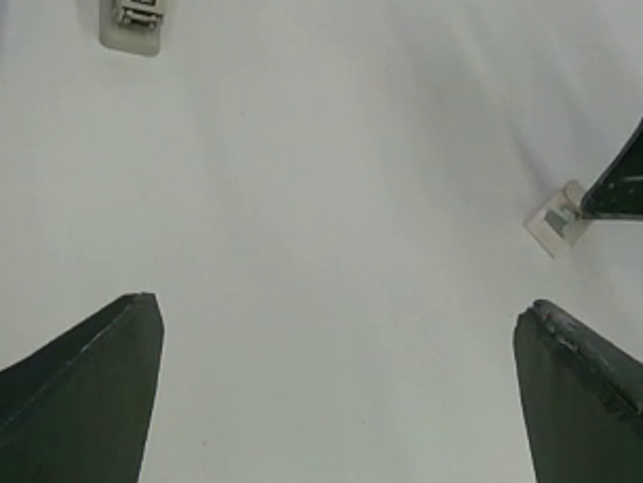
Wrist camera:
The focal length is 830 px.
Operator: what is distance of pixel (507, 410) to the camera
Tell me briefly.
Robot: About 44.5 cm.
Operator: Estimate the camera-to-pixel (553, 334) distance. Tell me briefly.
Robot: It's roughly 12.4 cm from the lens.
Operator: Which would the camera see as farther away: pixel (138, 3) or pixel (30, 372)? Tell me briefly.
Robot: It would be pixel (138, 3).
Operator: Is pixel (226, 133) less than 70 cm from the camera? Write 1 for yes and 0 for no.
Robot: 1
